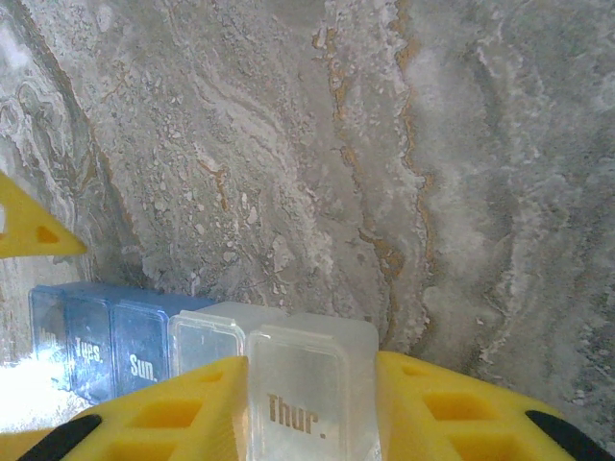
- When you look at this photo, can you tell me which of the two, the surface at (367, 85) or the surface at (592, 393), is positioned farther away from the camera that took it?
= surface at (367, 85)
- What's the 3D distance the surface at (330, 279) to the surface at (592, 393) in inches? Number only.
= 2.5
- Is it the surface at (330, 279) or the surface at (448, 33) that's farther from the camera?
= surface at (330, 279)
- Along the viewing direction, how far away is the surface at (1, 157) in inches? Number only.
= 8.2
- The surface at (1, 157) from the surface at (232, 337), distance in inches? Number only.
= 7.9
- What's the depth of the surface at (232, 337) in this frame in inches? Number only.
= 3.7
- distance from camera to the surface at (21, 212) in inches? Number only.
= 4.1
